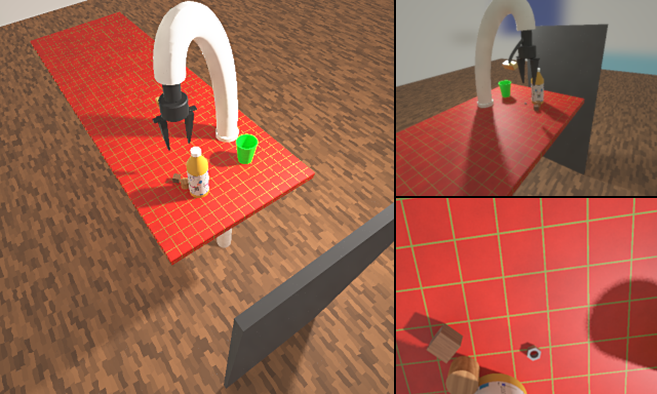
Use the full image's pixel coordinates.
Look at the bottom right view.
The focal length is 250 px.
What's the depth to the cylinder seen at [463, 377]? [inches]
9.1 inches

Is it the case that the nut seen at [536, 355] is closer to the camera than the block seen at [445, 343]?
No

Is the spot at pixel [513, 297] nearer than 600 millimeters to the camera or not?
Yes

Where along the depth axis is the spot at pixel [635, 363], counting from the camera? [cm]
28.3 centimeters

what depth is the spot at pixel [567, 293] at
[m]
0.251 meters

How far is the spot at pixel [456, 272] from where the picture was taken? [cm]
23.1 centimeters

